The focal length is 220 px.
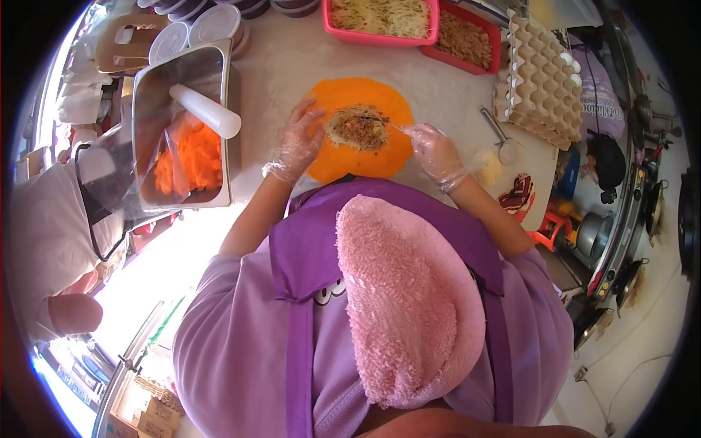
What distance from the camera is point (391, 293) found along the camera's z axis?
4.33 inches

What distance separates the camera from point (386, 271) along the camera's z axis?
12.0 centimetres

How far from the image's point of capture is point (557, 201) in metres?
1.098

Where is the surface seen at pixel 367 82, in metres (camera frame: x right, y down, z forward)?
(0.027, -0.311, 0.419)

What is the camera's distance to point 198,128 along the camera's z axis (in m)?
0.310

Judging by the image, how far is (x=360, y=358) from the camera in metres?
0.094

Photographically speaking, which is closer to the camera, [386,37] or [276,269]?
[276,269]

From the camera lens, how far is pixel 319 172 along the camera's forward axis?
0.487 meters

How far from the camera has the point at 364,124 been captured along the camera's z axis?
410mm

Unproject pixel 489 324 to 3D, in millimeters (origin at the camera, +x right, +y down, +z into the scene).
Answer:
(108, 80, 144)

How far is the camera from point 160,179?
32.7 cm

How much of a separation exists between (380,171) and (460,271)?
39.7cm

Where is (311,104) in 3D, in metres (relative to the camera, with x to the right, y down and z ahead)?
(-0.078, -0.219, 0.361)

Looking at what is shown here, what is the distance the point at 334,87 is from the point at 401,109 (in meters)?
0.157

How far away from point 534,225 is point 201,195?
0.965 m

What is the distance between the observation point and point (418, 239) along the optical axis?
0.491 ft

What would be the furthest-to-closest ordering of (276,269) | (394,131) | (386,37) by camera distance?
1. (394,131)
2. (386,37)
3. (276,269)

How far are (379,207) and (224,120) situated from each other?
0.838 ft

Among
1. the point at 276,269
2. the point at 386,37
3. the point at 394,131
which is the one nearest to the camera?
the point at 276,269

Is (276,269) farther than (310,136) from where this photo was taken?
No

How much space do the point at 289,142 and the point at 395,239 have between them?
290mm

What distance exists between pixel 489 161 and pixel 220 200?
0.590 metres

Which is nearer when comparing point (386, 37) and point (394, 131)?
point (386, 37)
